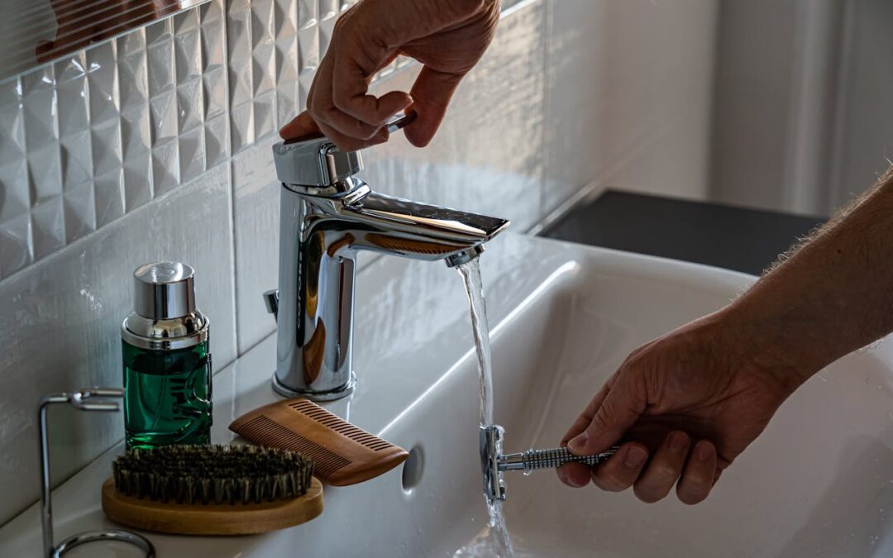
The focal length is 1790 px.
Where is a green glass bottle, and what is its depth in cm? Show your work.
Position in the image: (166, 360)
Opposite edges: (164, 261), (168, 444)
Span in the image = √((168 − 164)² + (444 − 261)²) = 183 px
True span ≈ 8.6 cm
Distance from the camera = focal length × true span / span in the image = 1790 × 8.6 / 183 = 84.1 cm
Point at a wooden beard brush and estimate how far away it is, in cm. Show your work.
Position in the image: (212, 490)
Opposite edges: (102, 490), (321, 488)
Span in the image = √((321 − 102)² + (490 − 488)²) = 219 px
True span ≈ 10.0 cm
Distance from the camera = focal length × true span / span in the image = 1790 × 10.0 / 219 = 81.7 cm
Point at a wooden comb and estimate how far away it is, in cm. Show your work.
Position in the image: (321, 440)
Opposite edges: (242, 415), (395, 465)
Span in the image = √((395 − 242)² + (465 − 415)²) = 161 px
True span ≈ 8.1 cm
Distance from the camera = focal length × true span / span in the image = 1790 × 8.1 / 161 = 90.1 cm
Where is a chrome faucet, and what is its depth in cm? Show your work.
Position in the image: (331, 258)
Opposite edges: (283, 394), (412, 113)
Span in the image = √((412 − 283)² + (394 − 113)²) = 309 px
True span ≈ 15.9 cm
Distance from the camera = focal length × true span / span in the image = 1790 × 15.9 / 309 = 92.1 cm
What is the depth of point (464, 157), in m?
1.190
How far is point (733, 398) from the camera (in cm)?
93.1
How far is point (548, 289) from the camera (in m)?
1.135
